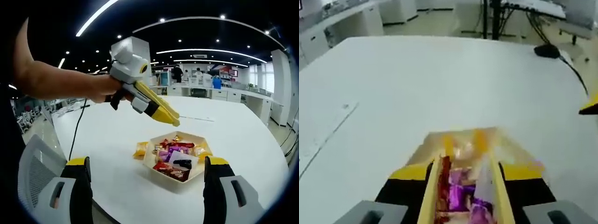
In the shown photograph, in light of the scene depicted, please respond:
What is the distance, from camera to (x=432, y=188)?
0.268 ft

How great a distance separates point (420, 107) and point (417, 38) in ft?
1.496

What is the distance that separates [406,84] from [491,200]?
1.171 ft

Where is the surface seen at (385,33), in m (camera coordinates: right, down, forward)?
(-1.396, -1.650, 3.278)

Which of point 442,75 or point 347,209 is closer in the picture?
point 347,209

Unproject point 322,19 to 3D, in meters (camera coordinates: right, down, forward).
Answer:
(-2.850, -1.881, 2.630)

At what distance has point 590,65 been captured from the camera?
1727mm

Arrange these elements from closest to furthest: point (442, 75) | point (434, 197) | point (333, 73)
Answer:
point (434, 197) → point (442, 75) → point (333, 73)

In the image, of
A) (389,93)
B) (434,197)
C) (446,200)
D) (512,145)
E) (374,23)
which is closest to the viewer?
(434,197)

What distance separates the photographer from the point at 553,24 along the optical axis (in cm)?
299.0

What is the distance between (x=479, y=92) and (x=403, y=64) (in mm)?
284

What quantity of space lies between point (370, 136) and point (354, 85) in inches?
9.43

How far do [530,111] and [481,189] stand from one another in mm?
212

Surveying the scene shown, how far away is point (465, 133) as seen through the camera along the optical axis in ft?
0.927

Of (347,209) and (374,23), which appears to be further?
(374,23)

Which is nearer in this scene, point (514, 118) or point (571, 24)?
point (514, 118)

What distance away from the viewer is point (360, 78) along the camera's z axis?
1.666 ft

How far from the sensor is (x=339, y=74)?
1.802ft

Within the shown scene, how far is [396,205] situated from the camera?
6.6 centimetres

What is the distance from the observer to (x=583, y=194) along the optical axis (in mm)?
193

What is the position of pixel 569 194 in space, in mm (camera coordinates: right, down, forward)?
(185, 140, 201)

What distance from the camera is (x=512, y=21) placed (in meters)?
2.170

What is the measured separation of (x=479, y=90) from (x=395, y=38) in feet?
1.877
